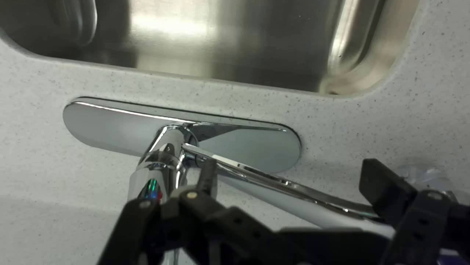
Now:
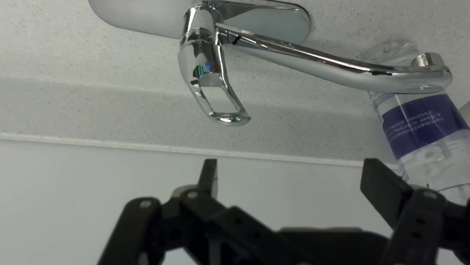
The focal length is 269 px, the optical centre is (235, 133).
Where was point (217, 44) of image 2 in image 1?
[179, 169]
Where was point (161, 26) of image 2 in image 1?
[134, 145]
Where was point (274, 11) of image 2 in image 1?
[257, 132]
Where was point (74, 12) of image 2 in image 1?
[53, 131]
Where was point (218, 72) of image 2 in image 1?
hidden
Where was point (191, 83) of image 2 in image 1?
hidden
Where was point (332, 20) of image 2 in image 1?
[327, 140]
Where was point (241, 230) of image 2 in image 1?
on the gripper
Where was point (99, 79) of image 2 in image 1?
[75, 198]
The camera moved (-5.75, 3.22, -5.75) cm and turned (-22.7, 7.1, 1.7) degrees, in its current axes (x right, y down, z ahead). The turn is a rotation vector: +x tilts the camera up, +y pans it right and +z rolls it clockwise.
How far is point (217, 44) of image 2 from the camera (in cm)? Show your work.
In image 1: (179, 169)
Lens distortion: small
With the camera's turn undone = (179, 169) rotated by (22.7, -7.1, -1.7) degrees = (140, 62)
Shift in x = 140 - 217 = -77 px
Pixels from centre = 140 - 235 = -95 px
Depth = (focal length * move right - pixels from centre * move ahead) / shift = (269 * (-5.75) - (-95) * (-5.75)) / (-77) = (-1546.75 - 546.25) / (-77) = -2093 / (-77) = 27.2 cm
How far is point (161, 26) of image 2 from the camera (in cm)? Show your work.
In image 1: (134, 145)
Lens distortion: small
With the camera's turn undone = (134, 145) rotated by (22.7, -7.1, -1.7) degrees = (84, 36)
Shift in x = 84 - 161 = -77 px
Pixels from centre = 84 - 235 = -151 px
Depth = (focal length * move right - pixels from centre * move ahead) / shift = (269 * (-5.75) - (-151) * (-5.75)) / (-77) = (-1546.75 - 868.25) / (-77) = -2415 / (-77) = 31.4 cm
